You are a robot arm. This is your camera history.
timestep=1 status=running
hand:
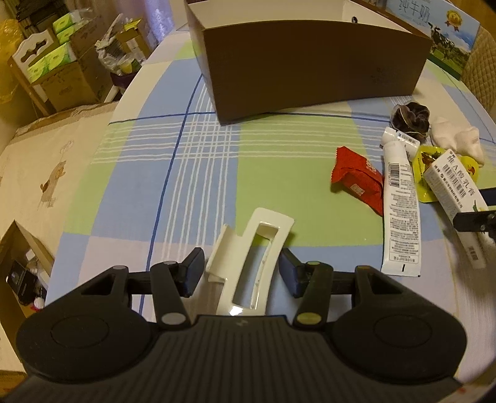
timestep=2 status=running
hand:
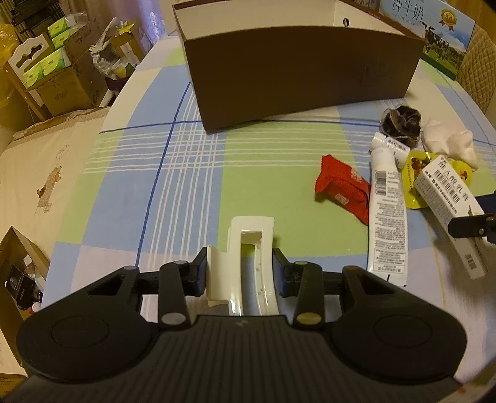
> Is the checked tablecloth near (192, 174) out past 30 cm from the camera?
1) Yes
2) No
2)
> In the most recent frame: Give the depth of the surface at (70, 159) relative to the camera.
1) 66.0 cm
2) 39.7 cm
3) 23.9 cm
1)
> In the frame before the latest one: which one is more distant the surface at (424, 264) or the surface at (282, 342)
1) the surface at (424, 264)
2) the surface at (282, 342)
1)
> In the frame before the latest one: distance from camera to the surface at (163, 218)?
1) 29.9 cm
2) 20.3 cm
2)
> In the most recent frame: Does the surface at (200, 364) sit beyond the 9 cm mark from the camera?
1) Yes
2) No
2)
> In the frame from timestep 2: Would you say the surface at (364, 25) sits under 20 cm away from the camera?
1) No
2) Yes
1)
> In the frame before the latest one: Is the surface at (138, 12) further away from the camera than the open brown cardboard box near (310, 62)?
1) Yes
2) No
1)
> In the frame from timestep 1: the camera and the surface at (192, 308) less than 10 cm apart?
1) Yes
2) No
2)
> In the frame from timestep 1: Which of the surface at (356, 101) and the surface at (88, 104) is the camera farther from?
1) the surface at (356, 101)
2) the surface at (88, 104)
2)
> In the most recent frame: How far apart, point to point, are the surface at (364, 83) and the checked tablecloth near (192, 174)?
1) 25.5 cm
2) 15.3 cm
1)
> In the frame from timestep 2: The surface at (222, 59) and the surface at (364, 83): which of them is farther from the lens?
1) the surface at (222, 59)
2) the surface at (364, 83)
2)
